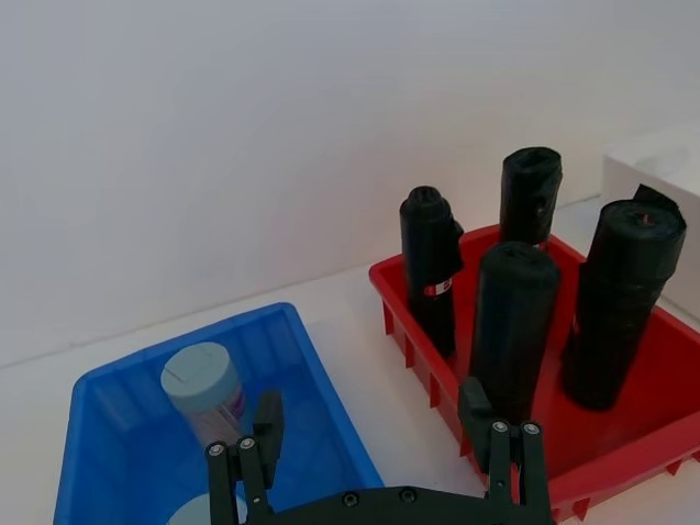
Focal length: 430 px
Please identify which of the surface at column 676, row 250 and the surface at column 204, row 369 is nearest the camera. The surface at column 676, row 250.
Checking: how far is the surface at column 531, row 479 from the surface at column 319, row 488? 206 millimeters.
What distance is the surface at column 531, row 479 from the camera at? 142 millimeters.
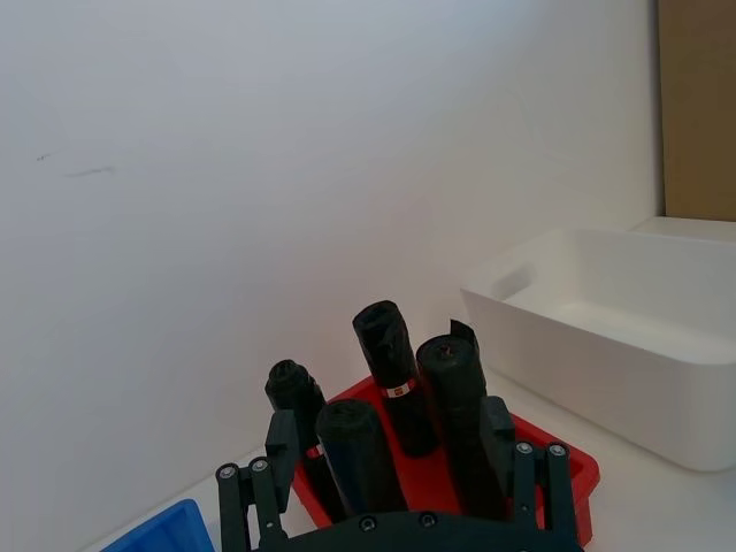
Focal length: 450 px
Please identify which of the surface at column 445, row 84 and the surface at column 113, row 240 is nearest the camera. The surface at column 113, row 240.
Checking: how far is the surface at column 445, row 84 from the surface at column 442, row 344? 380 millimeters.
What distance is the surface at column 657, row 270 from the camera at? 511 millimeters.
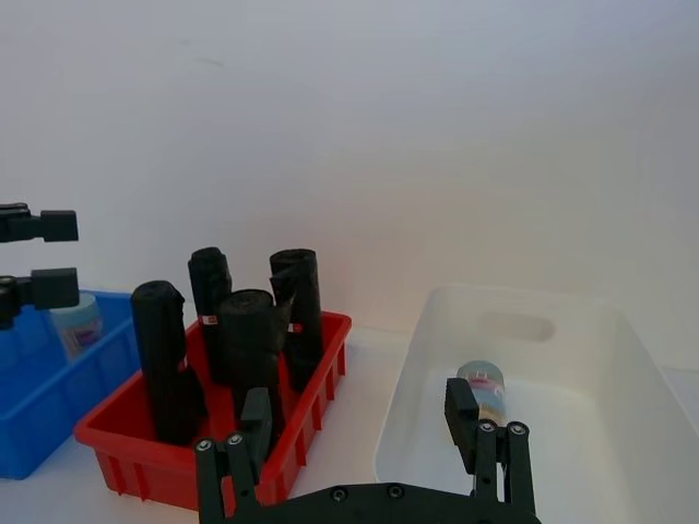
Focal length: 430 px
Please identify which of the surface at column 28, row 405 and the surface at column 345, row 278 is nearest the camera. The surface at column 28, row 405.
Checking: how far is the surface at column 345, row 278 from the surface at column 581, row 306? 293 millimeters.
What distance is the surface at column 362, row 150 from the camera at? 528 millimeters.
